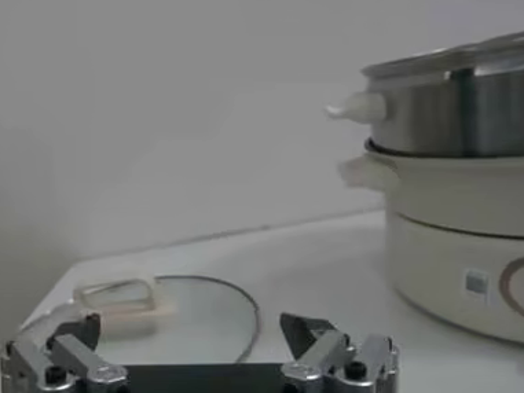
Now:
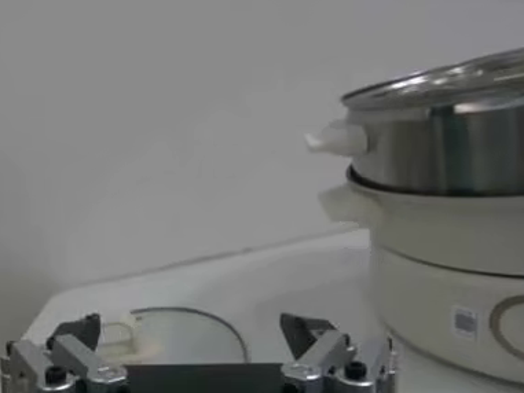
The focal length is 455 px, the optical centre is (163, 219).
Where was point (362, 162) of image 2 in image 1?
[380, 132]
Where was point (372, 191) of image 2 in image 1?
[388, 158]
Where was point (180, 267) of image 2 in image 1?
[198, 241]
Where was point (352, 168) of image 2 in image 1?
[371, 139]
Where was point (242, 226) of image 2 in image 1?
[260, 202]
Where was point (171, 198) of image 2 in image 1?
[191, 173]
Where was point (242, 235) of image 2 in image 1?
[260, 212]
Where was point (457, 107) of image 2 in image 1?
[477, 70]
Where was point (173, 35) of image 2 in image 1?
[199, 10]
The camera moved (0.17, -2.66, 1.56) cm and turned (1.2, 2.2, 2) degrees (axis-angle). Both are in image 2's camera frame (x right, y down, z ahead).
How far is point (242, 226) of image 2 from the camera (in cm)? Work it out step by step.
Match in image 1: (260, 202)
Lens distortion: small
Without the rotation = (260, 202) rotated by (-1.2, -2.2, -2) degrees = (241, 209)
Parallax in y = 209 − 226 = -17 px
Pixels from centre = 209 − 219 = -10 px
Depth = (focal length × move down − pixels from centre × move ahead) ÷ parallax = (455 × (-2.66) − (-10) × 1.56) ÷ (-17) = (-1210.3 − (-15.6)) ÷ (-17) = -1194.7 ÷ (-17) = 70.3 cm
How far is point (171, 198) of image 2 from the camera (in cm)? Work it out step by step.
Match in image 1: (191, 173)
Lens distortion: small
Without the rotation = (191, 173) rotated by (-1.2, -2.2, -2) degrees = (172, 182)
Parallax in y = 182 − 198 = -16 px
Pixels from centre = 182 − 219 = -37 px
Depth = (focal length × move down − pixels from centre × move ahead) ÷ parallax = (455 × (-2.66) − (-37) × 1.56) ÷ (-16) = (-1210.3 − (-57.72)) ÷ (-16) = -1152.58 ÷ (-16) = 72.0 cm
